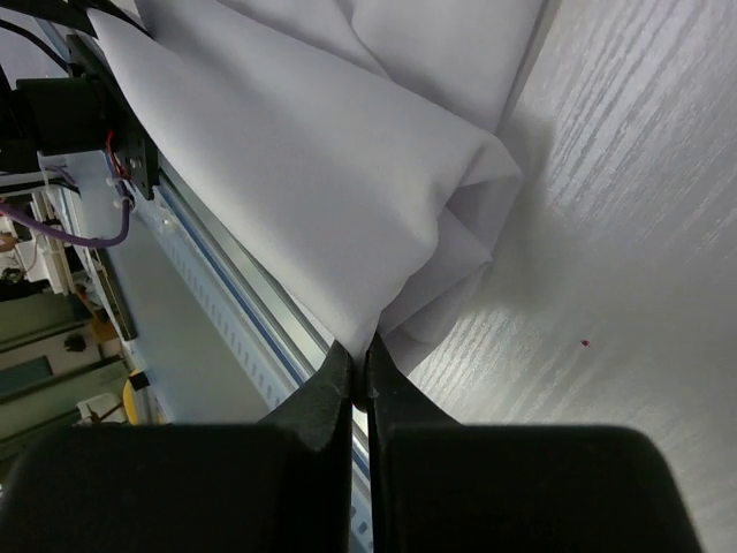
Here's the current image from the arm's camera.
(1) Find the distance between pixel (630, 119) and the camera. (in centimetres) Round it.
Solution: Approximately 10 centimetres.
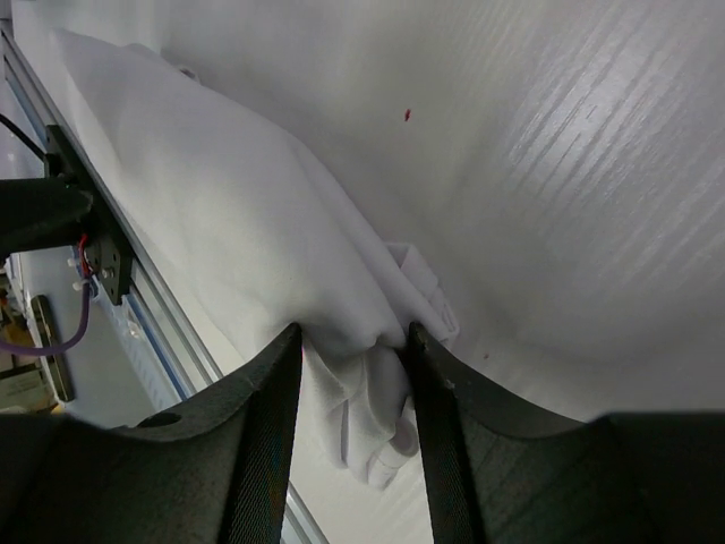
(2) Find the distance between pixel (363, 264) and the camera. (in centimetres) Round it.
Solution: Approximately 15 centimetres.
